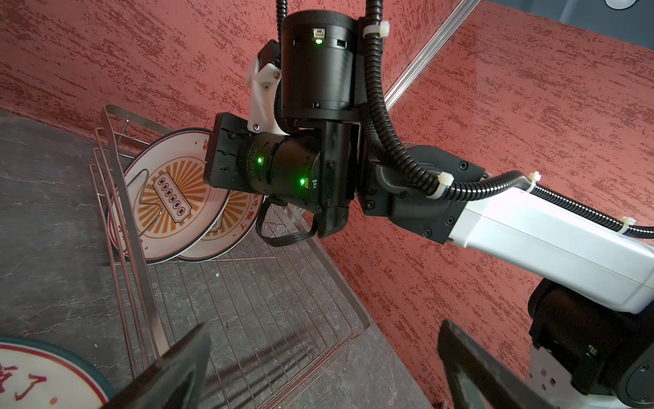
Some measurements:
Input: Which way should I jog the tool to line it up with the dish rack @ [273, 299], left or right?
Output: left
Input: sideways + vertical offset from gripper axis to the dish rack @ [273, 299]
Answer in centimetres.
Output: 9.2cm to the left; 26.0cm down
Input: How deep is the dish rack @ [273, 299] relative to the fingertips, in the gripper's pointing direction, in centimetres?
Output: approx. 25.5cm
